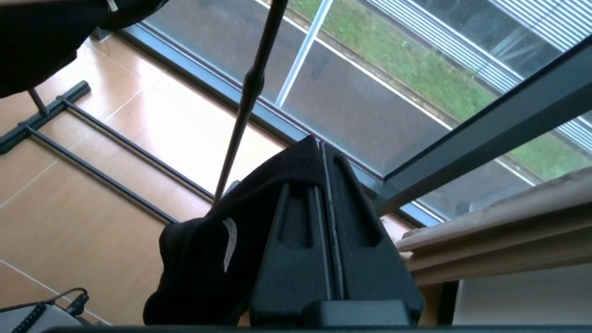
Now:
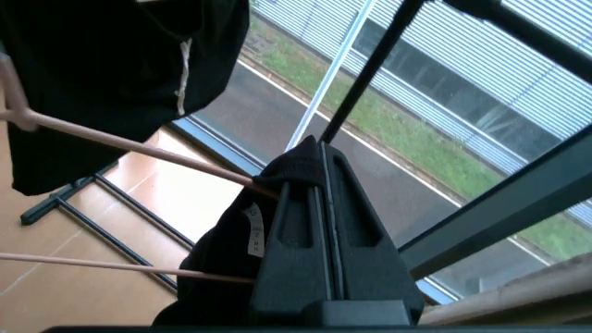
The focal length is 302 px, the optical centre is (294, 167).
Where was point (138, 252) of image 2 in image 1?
[119, 180]
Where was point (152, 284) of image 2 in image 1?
[135, 210]
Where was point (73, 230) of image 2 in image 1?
[49, 160]
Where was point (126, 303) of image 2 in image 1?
[111, 229]
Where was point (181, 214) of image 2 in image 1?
[162, 142]
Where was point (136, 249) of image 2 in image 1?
[117, 177]
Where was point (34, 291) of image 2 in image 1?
[18, 218]
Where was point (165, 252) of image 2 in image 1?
[148, 181]
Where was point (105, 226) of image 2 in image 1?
[83, 155]
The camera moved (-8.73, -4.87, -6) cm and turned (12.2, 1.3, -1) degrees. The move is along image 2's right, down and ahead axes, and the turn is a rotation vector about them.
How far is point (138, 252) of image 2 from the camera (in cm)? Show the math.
Same point in image 1: (119, 180)
Lens distortion: small
Corrected for the turn = (119, 180) rotated by (-12.2, -1.3, 1) degrees = (103, 243)
Shift in x = 103 - 138 = -35 px
Pixels from centre = 103 - 294 = -191 px
Depth = (focal length × move right - pixels from centre × move ahead) / shift = (302 × (-8.73) - (-191) × (-6)) / (-35) = (-2636.46 - 1146) / (-35) = -3782.46 / (-35) = 108.1 cm
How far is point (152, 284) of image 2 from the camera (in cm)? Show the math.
Same point in image 1: (135, 210)
Lens distortion: small
Corrected for the turn = (135, 210) rotated by (-12.2, -1.3, 1) degrees = (116, 277)
Shift in x = 116 - 152 = -36 px
Pixels from centre = 116 - 294 = -178 px
Depth = (focal length × move right - pixels from centre × move ahead) / shift = (302 × (-8.73) - (-178) × (-6)) / (-36) = (-2636.46 - 1068) / (-36) = -3704.46 / (-36) = 102.9 cm
